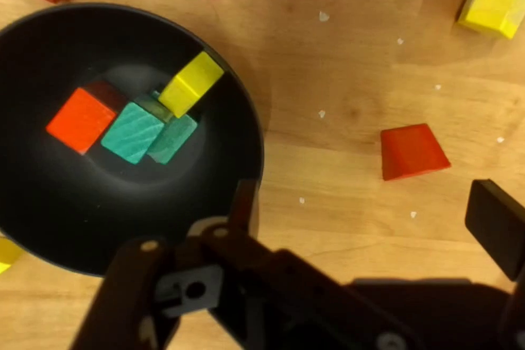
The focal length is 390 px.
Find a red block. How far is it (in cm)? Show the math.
Location: (80, 119)
Edges: (63, 143), (110, 85)
Size in pixels = sqrt((110 - 63)^2 + (143 - 85)^2) = 75 px
Real size ≈ 4.9 cm
Depth = focal length * real size / size in pixels = 390 * 4.9 / 75 = 25.5 cm
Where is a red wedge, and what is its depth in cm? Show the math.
Location: (412, 150)
Edges: (382, 156), (440, 145)
Size in pixels = sqrt((440 - 382)^2 + (156 - 145)^2) = 59 px
Real size ≈ 4.6 cm
Depth = focal length * real size / size in pixels = 390 * 4.6 / 59 = 30.4 cm
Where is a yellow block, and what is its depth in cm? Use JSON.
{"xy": [192, 81], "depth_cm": 22.7}
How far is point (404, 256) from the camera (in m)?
0.37
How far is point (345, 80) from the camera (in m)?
0.30
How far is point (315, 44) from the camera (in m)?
0.29
